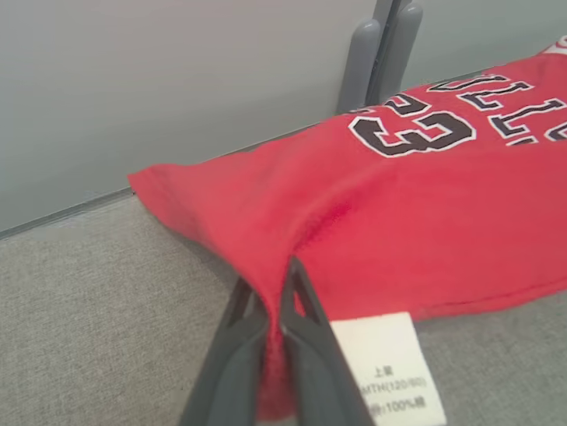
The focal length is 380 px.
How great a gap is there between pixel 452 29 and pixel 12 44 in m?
0.549

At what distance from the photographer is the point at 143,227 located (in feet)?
0.713

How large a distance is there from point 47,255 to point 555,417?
25.8 cm

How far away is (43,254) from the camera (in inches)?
8.18

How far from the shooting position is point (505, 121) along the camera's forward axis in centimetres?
23.3

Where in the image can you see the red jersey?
[484,191]

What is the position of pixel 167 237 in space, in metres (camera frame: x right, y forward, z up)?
(-0.064, 0.213, -0.014)

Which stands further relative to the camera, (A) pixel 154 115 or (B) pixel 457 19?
(B) pixel 457 19

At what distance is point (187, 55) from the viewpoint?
0.411 metres

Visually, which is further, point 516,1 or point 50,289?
point 516,1

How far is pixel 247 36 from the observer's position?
42.2cm

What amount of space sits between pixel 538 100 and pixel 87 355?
30.0cm

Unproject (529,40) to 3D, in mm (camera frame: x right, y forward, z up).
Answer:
(420, 649, 295)

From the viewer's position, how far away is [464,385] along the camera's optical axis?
16.9 cm

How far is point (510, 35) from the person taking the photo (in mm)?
626

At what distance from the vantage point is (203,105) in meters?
0.480

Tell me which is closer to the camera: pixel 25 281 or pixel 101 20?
pixel 25 281

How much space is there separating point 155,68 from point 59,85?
0.095 meters
